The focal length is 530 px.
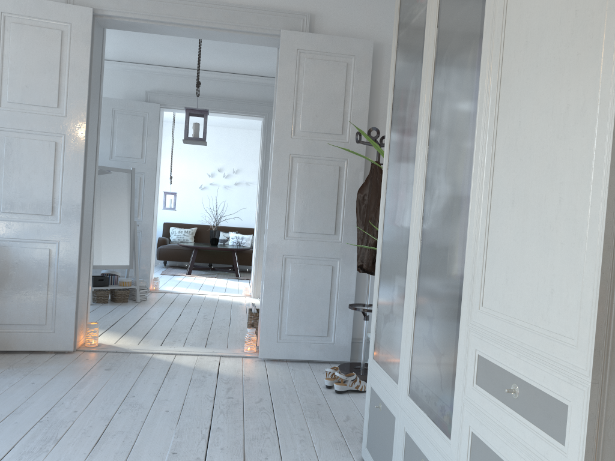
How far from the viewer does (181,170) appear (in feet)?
34.8

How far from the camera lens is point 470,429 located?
131 cm

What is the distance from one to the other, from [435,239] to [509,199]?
270 centimetres

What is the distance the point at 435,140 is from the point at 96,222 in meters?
3.70

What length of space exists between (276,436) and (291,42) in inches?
103

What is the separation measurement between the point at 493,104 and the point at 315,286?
8.67 feet

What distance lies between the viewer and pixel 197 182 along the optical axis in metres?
10.6

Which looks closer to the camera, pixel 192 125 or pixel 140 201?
pixel 192 125

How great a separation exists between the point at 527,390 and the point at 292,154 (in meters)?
2.90

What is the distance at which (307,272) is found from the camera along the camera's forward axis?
3.82 metres

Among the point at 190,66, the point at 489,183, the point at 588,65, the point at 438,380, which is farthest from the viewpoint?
the point at 190,66

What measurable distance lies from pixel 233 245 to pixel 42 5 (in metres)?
6.76

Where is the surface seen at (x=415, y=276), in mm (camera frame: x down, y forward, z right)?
(121, 1783, 361)

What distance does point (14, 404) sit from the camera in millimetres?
2660

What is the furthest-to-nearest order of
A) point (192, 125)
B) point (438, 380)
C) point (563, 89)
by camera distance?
point (192, 125) > point (438, 380) > point (563, 89)

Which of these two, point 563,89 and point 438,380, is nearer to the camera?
point 563,89

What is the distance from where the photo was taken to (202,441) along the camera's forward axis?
238 cm

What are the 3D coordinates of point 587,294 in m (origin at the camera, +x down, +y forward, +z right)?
(0.09, 0.90, 0.48)

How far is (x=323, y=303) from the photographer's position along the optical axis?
3840 mm

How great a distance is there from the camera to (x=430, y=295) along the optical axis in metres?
3.79

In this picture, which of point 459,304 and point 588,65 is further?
point 459,304

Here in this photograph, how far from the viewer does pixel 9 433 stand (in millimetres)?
2326

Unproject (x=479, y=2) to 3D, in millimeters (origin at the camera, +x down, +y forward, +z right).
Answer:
(-1657, 3703, 1197)
